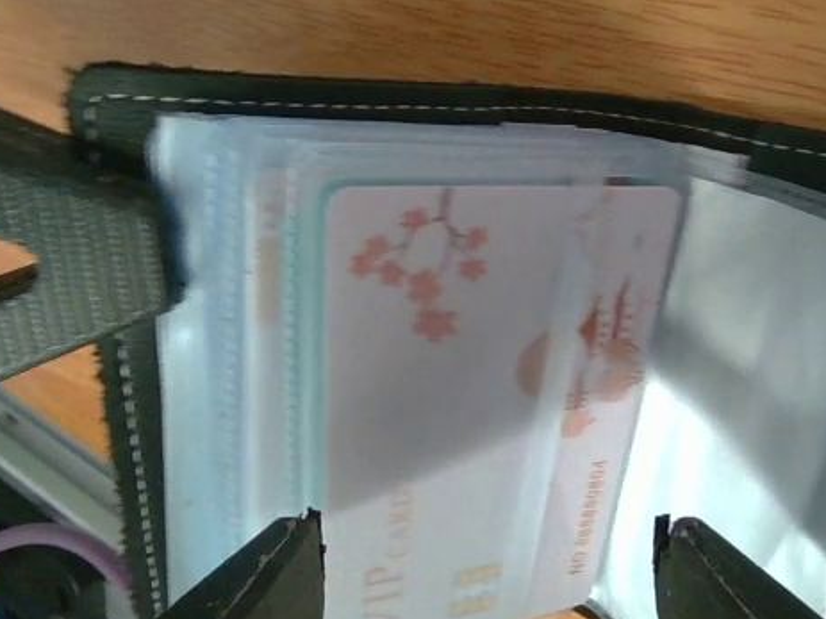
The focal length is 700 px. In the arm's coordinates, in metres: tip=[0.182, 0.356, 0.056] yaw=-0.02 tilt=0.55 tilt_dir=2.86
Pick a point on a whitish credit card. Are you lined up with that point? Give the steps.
Whitish credit card: at (471, 418)
Going straight down, the gripper lands at: (585, 449)
Gap right in the picture ≈ -0.012 m
Gap up in the picture ≈ 0.011 m
Picture right, in the arm's axes = (cos(yaw), sin(yaw)) = (cos(-0.02), sin(-0.02)) = (1.000, -0.020)
Picture up, in the arm's axes = (-sin(yaw), cos(yaw)) = (0.020, 1.000)
Move = gap right · picture right + gap up · picture up = -0.012 · (1.000, -0.020) + 0.011 · (0.020, 1.000) = (-0.012, 0.011) m
Goal = tip + move = (0.182, 0.356) + (-0.012, 0.011) = (0.170, 0.367) m
Distance to move = √((-0.012)² + 0.011²) = 0.016 m
Lined up (within 0.02 m)? 0.016 < 0.02, so yes
